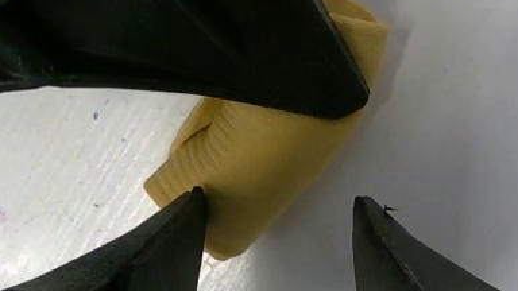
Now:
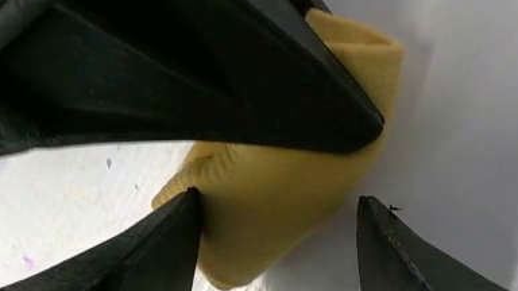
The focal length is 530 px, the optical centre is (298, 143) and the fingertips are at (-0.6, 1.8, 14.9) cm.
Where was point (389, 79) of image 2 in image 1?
[376, 54]
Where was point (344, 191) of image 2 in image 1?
[331, 156]
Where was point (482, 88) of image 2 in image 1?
[451, 69]
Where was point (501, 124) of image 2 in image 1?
[464, 103]
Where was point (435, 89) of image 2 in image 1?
[410, 68]
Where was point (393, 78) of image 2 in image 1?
[379, 54]
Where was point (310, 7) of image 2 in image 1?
out of view
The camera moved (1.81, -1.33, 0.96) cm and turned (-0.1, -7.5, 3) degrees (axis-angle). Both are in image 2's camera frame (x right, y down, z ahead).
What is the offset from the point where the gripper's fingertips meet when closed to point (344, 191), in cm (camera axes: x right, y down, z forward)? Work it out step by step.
Same point in image 1: (331, 156)
Lens distortion: small
Corrected for the turn = (331, 156) rotated by (0.1, 7.5, -3) degrees = (402, 152)
Parallax in x = 402 - 344 = 58 px
Pixels from centre = 402 - 298 = 104 px
Depth = (focal length · move right - pixels from centre · move ahead) / parallax = (530 · 1.81 - 104 · 0.96) / 58 = (959.3 - 99.84) / 58 = 859.46 / 58 = 14.8 cm
Right of the camera = (x - centre x) · depth / focal length = (344 - 298) · 14.8 / 530 = 1.3 cm
Down from the camera = (y - centre y) · depth / focal length = (191 - 143) · 14.8 / 530 = 1.3 cm
Offset = (right, down, depth) - fingertips = (1.3, 1.3, 14.8) - (-0.6, 1.8, 14.9) = (1.9, -0.5, -0.1) cm
Between the fingers? yes
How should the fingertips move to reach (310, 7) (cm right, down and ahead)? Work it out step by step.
Same point in image 1: out of view, so can't triangulate
Depth ≈ 13.0 cm
Right of the camera = (x - centre x) · depth / focal length = (310 - 298) · 13.0 / 530 = 0.3 cm
Down from the camera = (y - centre y) · depth / focal length = (7 - 143) · 13.0 / 530 = -3.3 cm
Offset = (right, down, depth) - fingertips = (0.3, -3.3, 13.0) - (-0.6, 1.8, 14.9) = (0.9, -5.1, -1.9) cm
Between the fingers? no
